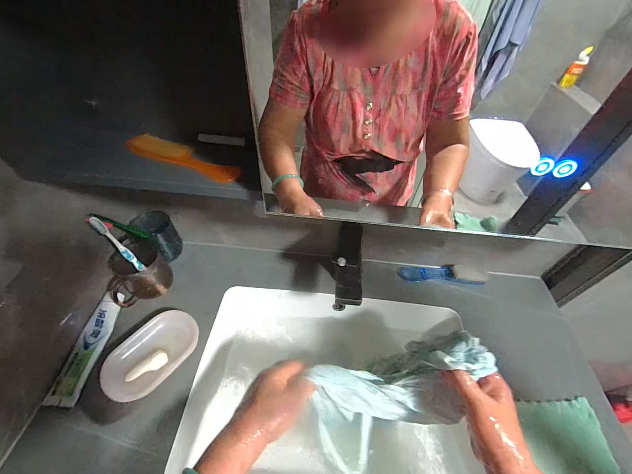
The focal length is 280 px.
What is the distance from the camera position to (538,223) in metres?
0.718

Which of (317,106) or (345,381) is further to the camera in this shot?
(317,106)

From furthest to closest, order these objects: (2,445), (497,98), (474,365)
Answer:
(497,98) → (2,445) → (474,365)

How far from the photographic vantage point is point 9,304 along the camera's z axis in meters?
0.420

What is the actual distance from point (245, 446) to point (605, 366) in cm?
176.4

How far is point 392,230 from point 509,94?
6.464 ft

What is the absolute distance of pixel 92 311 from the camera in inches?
21.38

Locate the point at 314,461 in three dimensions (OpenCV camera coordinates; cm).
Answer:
(-0.3, 39.5, 48.4)

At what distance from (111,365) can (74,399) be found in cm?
8.3

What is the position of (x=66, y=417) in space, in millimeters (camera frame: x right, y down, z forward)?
(-402, 292, 444)

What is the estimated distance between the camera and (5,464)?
40.8 cm

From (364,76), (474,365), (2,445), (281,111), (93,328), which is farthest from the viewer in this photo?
(281,111)

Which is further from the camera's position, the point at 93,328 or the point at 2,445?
the point at 93,328

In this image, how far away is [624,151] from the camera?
57.02 inches

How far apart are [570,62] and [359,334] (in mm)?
2150

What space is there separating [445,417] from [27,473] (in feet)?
1.988

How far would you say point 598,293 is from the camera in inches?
47.65

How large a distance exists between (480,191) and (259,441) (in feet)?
7.432

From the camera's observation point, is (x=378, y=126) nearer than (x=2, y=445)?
No

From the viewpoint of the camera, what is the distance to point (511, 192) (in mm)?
1945

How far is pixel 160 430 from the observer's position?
1.419ft

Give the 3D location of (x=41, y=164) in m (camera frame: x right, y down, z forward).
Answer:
(-0.409, -0.108, 0.410)

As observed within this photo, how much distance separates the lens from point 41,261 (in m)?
0.450
